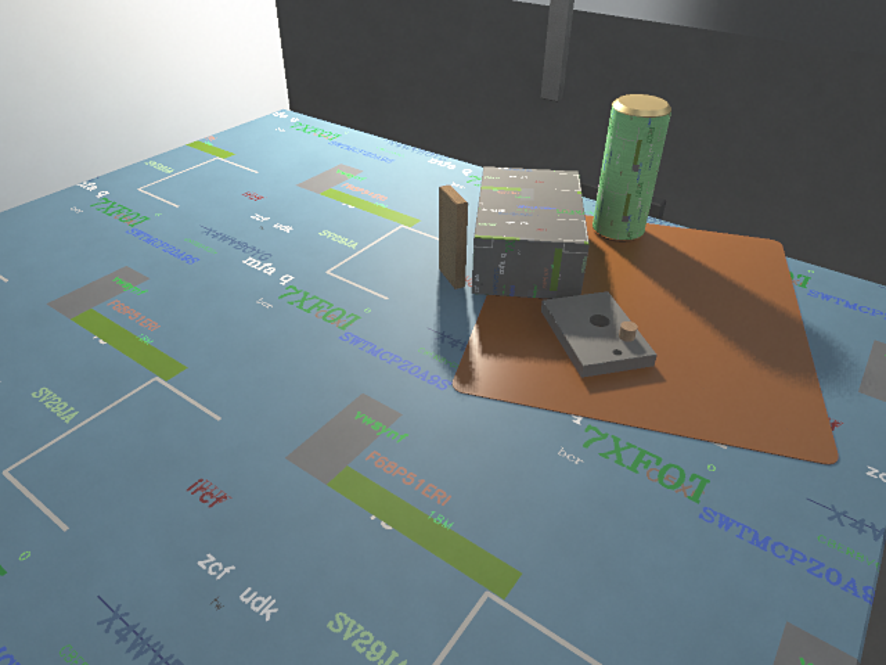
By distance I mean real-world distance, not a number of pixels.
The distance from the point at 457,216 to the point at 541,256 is 8.0 centimeters.
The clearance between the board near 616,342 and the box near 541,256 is 0.6 centimeters.
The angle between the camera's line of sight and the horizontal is 38 degrees.
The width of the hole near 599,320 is 1.7 centimeters.
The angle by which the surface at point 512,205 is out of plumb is 90 degrees.
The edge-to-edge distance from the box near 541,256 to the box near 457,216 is 0.6 centimeters.
